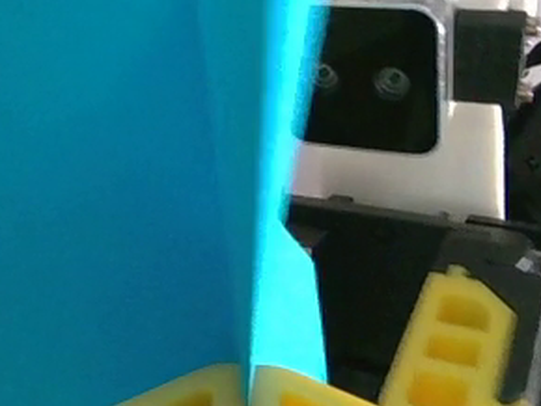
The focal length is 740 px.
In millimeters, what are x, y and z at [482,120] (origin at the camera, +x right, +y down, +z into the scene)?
(56, -22, 196)

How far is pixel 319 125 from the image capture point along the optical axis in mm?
196

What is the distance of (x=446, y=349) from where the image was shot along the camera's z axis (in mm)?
154

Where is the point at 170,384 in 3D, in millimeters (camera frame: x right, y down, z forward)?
(-12, 21, 86)

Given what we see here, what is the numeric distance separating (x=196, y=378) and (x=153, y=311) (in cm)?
2.7

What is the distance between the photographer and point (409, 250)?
0.192m

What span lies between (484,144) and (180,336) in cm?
11.7

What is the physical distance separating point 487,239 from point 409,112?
0.118ft

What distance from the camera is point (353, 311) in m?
0.202

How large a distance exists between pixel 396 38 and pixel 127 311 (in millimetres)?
96

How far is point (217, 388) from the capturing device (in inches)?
3.40

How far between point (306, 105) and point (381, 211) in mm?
34

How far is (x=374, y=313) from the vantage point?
0.200m

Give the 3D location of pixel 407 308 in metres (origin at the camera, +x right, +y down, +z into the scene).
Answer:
(0.036, 0.027, 0.196)

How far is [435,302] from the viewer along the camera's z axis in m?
0.162

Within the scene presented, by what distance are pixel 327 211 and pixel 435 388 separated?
6.5 centimetres

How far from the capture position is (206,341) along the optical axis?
0.114 meters

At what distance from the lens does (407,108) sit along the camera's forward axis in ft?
0.601
